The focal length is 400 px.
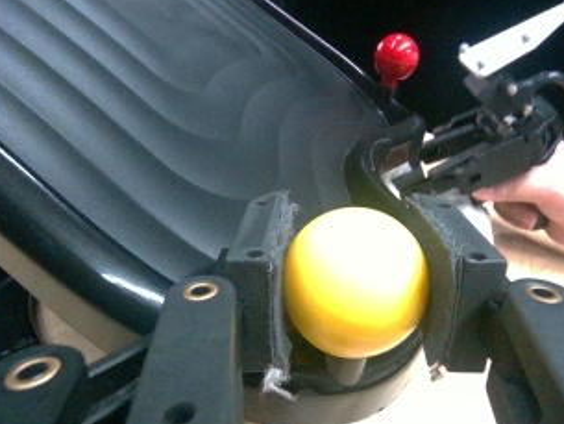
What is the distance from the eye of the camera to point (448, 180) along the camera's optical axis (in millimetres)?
294

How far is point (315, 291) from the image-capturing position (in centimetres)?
8.1

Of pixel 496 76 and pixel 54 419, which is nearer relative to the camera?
pixel 54 419

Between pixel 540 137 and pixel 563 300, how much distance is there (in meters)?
0.244

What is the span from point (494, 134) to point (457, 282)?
0.243m

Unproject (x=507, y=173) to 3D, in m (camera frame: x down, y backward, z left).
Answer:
(-0.028, -0.273, -0.161)

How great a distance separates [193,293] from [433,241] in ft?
0.167

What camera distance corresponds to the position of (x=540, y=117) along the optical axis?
261mm

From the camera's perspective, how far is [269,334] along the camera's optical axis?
0.077m

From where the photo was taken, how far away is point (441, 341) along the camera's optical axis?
7.8 centimetres

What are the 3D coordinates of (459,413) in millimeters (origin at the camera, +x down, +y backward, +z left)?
(108, -207, -95)

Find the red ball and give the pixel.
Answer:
(398,56)

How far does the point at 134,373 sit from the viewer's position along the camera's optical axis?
0.222ft

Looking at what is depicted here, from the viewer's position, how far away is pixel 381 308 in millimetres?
78

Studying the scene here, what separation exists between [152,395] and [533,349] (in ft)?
0.178

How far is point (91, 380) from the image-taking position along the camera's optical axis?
0.062 m

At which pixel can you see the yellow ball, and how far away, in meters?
[357, 278], 0.080 meters

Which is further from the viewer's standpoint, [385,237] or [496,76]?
[496,76]
